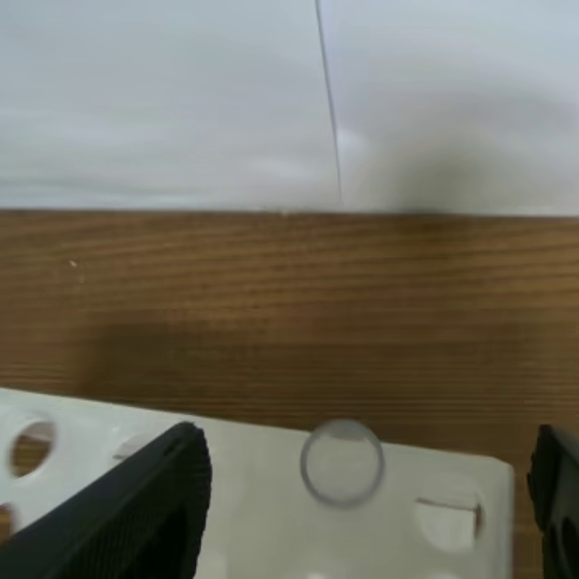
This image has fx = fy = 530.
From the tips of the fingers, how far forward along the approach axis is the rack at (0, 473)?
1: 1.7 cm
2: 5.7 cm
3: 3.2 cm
3
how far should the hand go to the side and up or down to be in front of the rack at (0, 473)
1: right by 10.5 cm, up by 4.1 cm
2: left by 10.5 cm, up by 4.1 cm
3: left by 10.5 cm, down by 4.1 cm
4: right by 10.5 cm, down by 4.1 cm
3
